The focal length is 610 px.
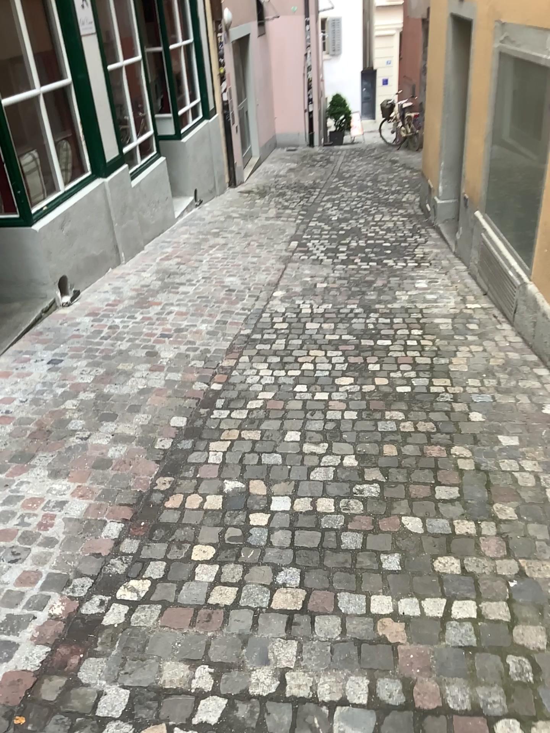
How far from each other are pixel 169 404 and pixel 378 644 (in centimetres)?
181

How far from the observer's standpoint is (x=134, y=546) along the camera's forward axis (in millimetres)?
2289

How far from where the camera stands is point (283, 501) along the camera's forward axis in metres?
2.51

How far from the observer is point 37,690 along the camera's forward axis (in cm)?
176

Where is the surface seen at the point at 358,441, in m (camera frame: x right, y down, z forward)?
(0.40, 0.39, 2.89)

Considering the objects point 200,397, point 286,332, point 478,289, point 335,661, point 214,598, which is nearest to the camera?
point 335,661

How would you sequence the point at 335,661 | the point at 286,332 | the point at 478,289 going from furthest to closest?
the point at 478,289 → the point at 286,332 → the point at 335,661

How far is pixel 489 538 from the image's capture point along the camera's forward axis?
2221mm

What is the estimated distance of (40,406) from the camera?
3.27 meters

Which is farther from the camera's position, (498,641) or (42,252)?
(42,252)

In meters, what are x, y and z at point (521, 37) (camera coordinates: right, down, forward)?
(1.58, -2.05, 3.88)

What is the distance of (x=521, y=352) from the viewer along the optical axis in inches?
145

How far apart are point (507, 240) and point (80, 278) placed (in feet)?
10.8

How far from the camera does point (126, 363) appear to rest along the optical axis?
372cm

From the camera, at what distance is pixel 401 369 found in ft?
11.7

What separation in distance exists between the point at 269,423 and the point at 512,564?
1351 millimetres

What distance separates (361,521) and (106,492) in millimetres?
1085

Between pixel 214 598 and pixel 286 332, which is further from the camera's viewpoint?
pixel 286 332

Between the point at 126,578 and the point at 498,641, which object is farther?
the point at 126,578

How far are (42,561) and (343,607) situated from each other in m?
1.10

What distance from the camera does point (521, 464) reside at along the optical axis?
263 centimetres

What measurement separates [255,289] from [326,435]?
83.6 inches

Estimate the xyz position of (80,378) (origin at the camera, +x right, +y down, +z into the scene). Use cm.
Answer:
(-113, 11, 356)
